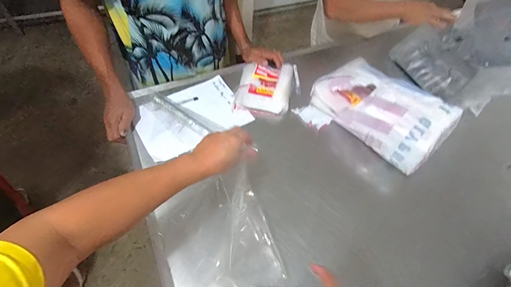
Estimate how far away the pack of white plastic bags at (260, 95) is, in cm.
82.7
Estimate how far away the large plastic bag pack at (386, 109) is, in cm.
74.4
